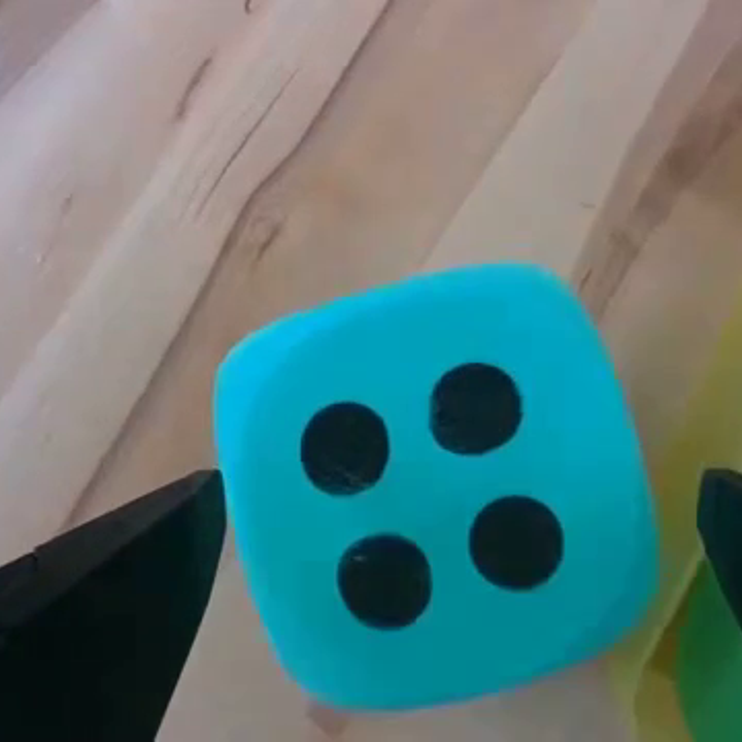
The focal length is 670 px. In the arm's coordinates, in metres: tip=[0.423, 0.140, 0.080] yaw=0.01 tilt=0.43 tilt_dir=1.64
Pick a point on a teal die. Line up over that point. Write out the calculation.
Teal die: pixel (431, 485)
Going straight down, the gripper lands at: (462, 486)
Error right in the image ≈ -0.006 m
Error up in the image ≈ 0.000 m
Image right, in the arm's axes = (cos(yaw), sin(yaw)) = (cos(0.01), sin(0.01)) = (1.000, 0.010)
Image up, in the arm's axes = (-sin(yaw), cos(yaw)) = (-0.010, 1.000)
Move = error right · image right + error up · image up = -0.006 · (1.000, 0.010) + 0.000 · (-0.010, 1.000) = (-0.006, 0.000) m
New position = tip + move = (0.423, 0.140) + (-0.006, 0.000) = (0.417, 0.140) m
Length of the move = √((-0.006)² + 0.000²) = 0.006 m
Lined up to begin with (within 0.02 m)? 0.006 < 0.02, so yes
